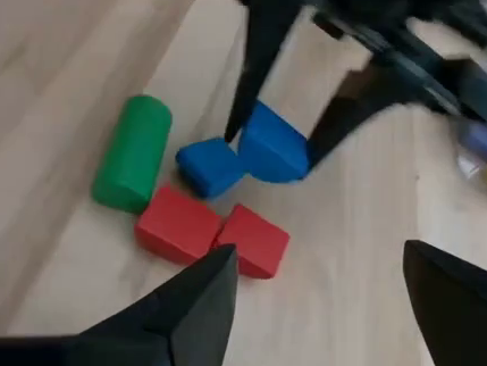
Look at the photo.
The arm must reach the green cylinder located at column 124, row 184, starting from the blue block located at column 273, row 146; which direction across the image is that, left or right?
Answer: left
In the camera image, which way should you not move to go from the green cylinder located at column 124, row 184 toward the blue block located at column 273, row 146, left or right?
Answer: left
